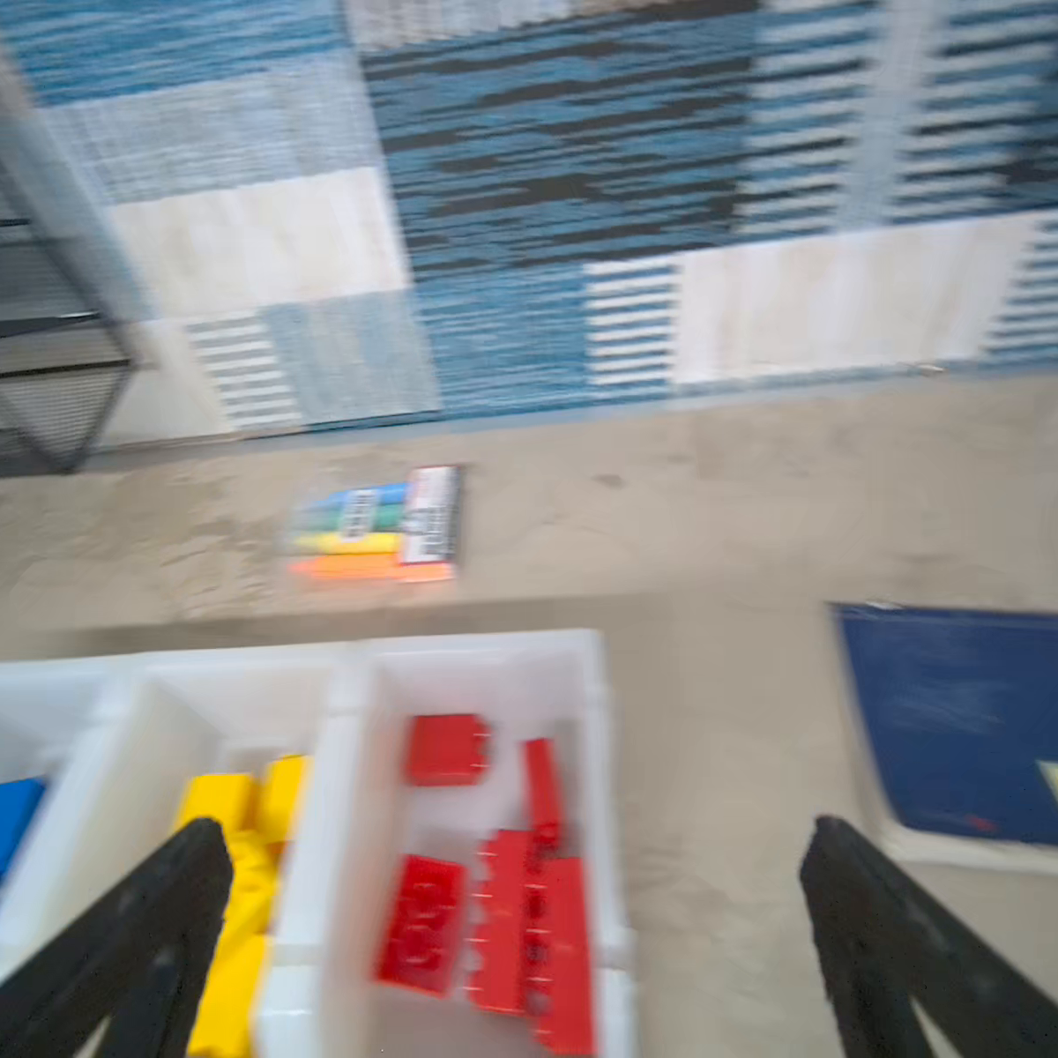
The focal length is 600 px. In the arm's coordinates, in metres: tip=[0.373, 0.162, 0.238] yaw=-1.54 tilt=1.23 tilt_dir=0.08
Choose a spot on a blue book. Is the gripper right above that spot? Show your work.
Blue book: at (1052, 733)
Spot straight below the gripper: (579, 1016)
Gap right in the picture ≈ 0.240 m
Gap up in the picture ≈ 0.100 m
Picture right, in the arm's axes = (cos(yaw), sin(yaw)) = (cos(-1.54), sin(-1.54)) = (0.031, -1.000)
Picture up, in the arm's axes = (-sin(yaw), cos(yaw)) = (1.000, 0.031)
Move = gap right * picture right + gap up * picture up = 0.240 * (0.031, -1.000) + 0.100 * (1.000, 0.031) = (0.107, -0.237) m
Goal = tip + move = (0.373, 0.162) + (0.107, -0.237) = (0.480, -0.075) m
Distance to move = sqrt(0.107^2 + (-0.237)^2) = 0.260 m
Lined up (within 0.02 m)? 0.260 >= 0.02, so no
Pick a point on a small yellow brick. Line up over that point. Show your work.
Small yellow brick: at (218, 795)
Spot straight below the gripper: (579, 1016)
Gap right in the picture ≈ -0.177 m
Gap up in the picture ≈ 0.088 m
Picture right, in the arm's axes = (cos(yaw), sin(yaw)) = (cos(-1.54), sin(-1.54)) = (0.031, -1.000)
Picture up, in the arm's axes = (-sin(yaw), cos(yaw)) = (1.000, 0.031)
Move = gap right * picture right + gap up * picture up = -0.177 * (0.031, -1.000) + 0.088 * (1.000, 0.031) = (0.083, 0.180) m
Goal = tip + move = (0.373, 0.162) + (0.083, 0.180) = (0.456, 0.342) m
Distance to move = sqrt(0.083^2 + 0.180^2) = 0.198 m
Lined up already (within 0.02 m)? 0.198 >= 0.02, so no
